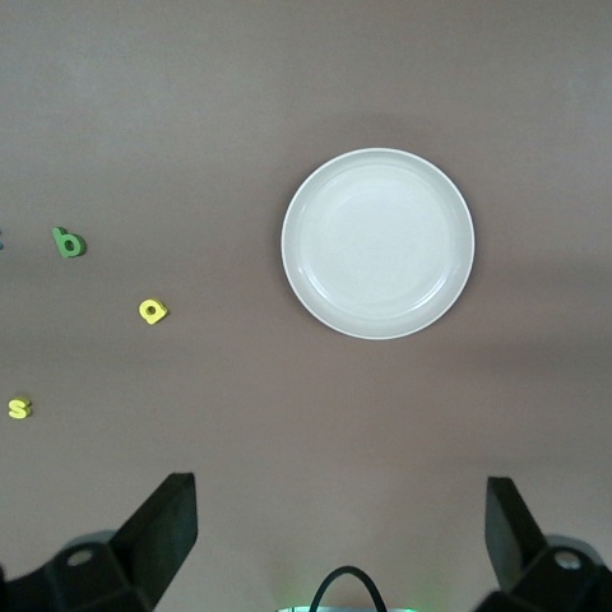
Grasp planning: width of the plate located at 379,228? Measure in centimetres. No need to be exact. about 20 cm
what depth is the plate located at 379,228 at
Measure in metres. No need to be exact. about 0.52 m
